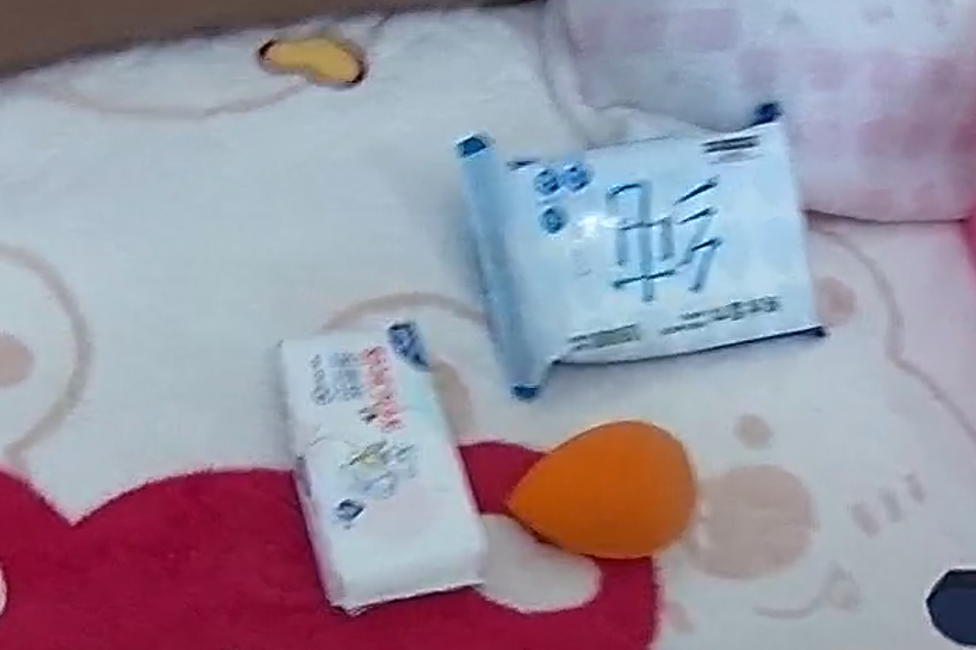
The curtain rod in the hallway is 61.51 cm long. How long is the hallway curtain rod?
61.51 cm
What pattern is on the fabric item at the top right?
pink and white checks
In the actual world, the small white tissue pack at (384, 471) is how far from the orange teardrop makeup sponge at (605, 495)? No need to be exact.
About 6 cm.
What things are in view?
A light blue packet, a white packet and an orange teardrop-shaped object are on a patterned blanket, with a pink and white checked item behind.
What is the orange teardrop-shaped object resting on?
the patterned blanket
